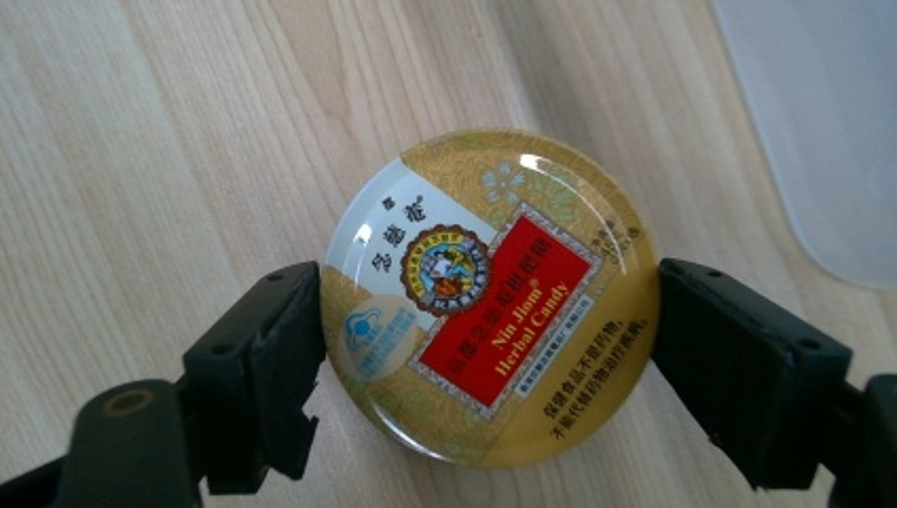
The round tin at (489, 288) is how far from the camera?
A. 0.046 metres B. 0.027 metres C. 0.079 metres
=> C. 0.079 metres
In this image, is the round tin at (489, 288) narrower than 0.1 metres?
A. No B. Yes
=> B. Yes
